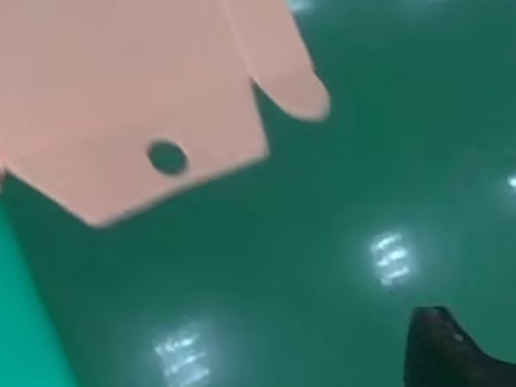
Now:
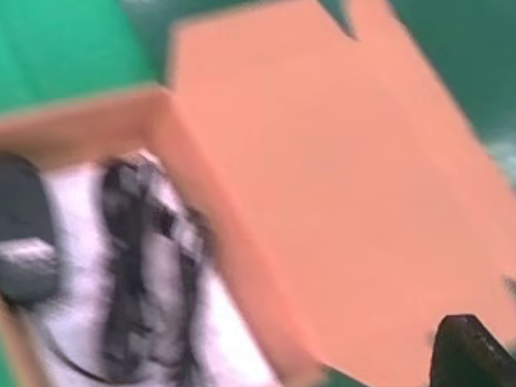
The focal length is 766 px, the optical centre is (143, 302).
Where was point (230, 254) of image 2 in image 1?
out of view
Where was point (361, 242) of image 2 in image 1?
[73, 11]
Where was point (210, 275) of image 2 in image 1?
out of view
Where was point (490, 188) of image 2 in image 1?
out of view
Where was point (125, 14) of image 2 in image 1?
out of view
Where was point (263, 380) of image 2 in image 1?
out of view
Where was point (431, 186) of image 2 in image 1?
out of view
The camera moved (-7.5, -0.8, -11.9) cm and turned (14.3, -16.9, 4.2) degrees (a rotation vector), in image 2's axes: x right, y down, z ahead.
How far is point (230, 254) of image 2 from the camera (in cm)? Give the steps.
Same point in image 1: out of view, so can't triangulate
Estimated depth ≈ 53.3 cm
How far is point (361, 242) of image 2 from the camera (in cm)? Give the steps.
Same point in image 1: (73, 11)
Lens distortion: small
Corrected for the turn = (73, 11) rotated by (-14.3, 16.9, -4.2) degrees = (286, 211)
Parallax in x = 286 - 361 = -75 px
Pixels from centre = 286 - 143 = 143 px
Depth = (focal length * move right - pixels from centre * move ahead) / parallax = (766 * (-7.5) - 143 * (-11.9)) / (-75) = (-5745 - (-1701.7)) / (-75) = -4043.3 / (-75) = 53.9 cm
